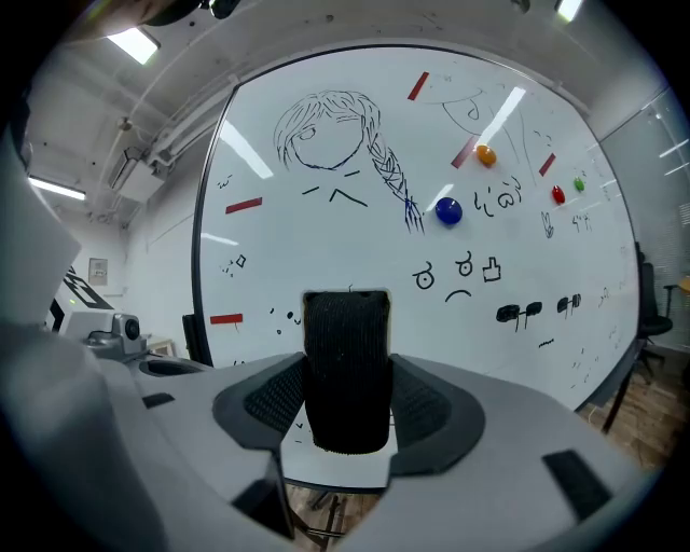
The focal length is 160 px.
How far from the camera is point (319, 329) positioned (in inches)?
3.46

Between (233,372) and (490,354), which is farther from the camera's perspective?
(490,354)

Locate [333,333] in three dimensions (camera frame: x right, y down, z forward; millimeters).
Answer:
(-7, 32, 85)

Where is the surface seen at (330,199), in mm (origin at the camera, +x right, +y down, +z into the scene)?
(-19, -83, 170)

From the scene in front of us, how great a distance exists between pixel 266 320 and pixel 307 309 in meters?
0.11

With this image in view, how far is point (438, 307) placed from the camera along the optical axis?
14.8cm

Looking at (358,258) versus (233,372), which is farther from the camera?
(358,258)

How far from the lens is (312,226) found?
17.1 centimetres

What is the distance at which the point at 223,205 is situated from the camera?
0.632ft

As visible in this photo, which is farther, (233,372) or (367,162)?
(367,162)

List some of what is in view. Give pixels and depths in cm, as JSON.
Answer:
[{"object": "eraser", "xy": [345, 368], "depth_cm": 8.1}, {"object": "whiteboard", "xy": [323, 248], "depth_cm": 16.8}]

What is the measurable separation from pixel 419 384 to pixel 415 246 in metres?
0.13

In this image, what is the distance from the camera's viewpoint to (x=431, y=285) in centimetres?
15.1

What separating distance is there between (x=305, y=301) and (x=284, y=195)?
0.15 metres

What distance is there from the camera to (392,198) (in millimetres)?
160

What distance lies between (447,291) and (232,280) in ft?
0.82

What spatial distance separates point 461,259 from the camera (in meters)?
0.15

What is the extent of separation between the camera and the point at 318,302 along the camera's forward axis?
0.09 metres
